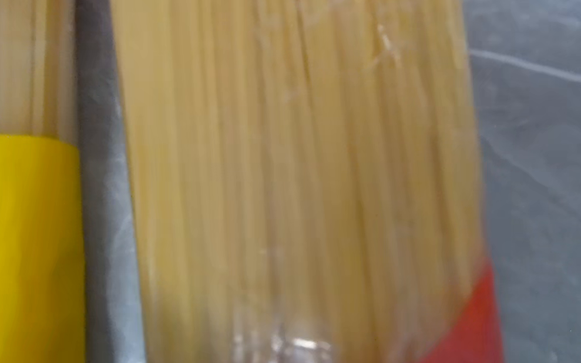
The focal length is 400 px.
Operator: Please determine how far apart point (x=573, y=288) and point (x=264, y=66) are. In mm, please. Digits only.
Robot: 89
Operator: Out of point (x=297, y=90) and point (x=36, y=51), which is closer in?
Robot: point (x=297, y=90)
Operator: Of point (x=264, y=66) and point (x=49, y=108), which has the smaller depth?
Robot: point (x=264, y=66)
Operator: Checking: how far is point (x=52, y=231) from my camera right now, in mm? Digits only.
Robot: 93
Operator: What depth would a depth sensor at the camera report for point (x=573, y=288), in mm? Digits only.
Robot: 94
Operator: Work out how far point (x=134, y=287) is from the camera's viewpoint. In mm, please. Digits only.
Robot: 105
